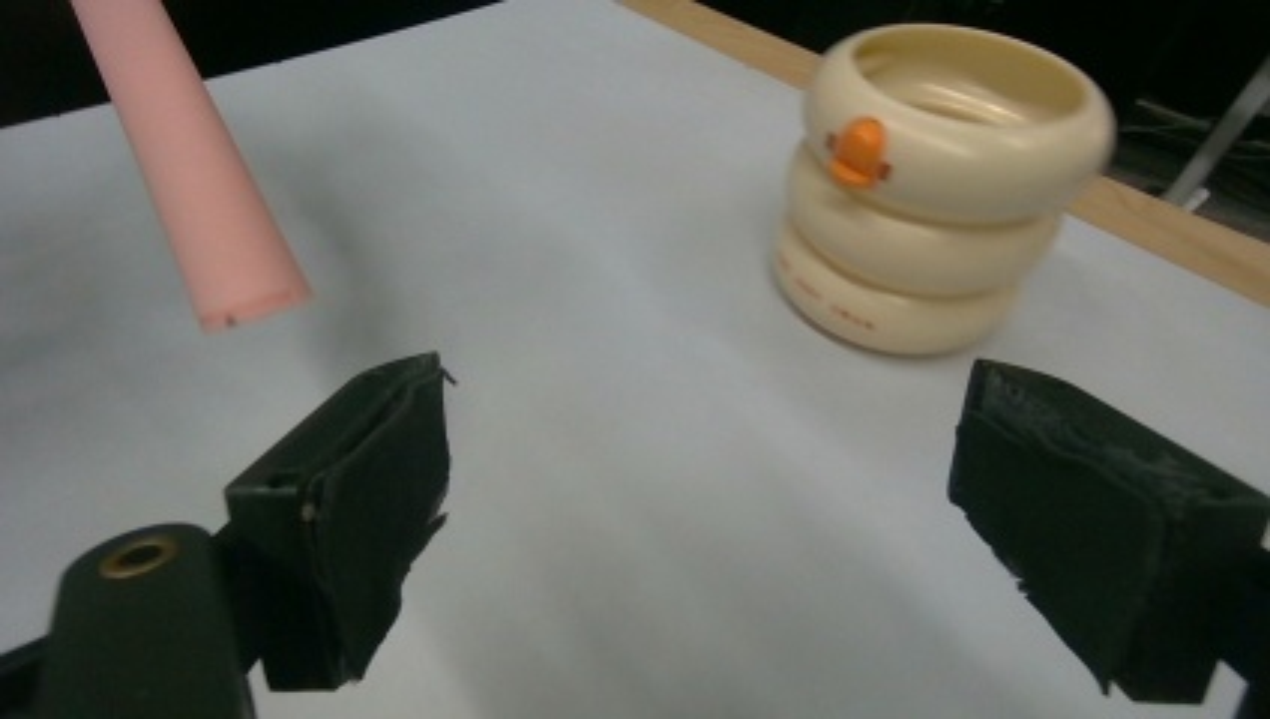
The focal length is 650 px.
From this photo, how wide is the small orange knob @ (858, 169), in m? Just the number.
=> 0.015
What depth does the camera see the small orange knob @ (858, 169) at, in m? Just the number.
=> 0.212
